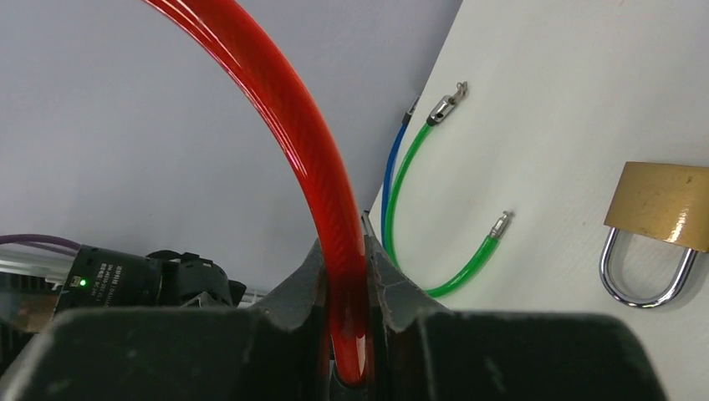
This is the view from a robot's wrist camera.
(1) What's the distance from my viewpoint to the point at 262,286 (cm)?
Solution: It's 88.1 centimetres away.
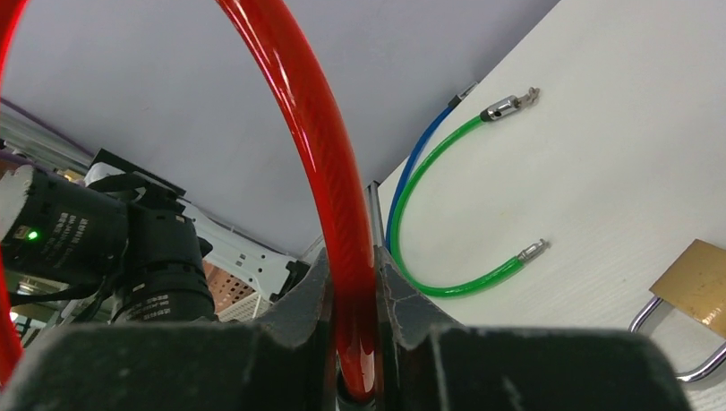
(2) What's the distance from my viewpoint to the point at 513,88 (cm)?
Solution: It's 57.5 centimetres away.
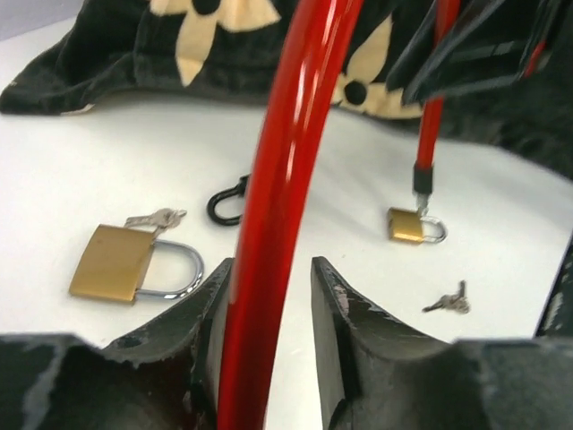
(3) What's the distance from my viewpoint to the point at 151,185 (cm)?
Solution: It's 38.7 centimetres away.
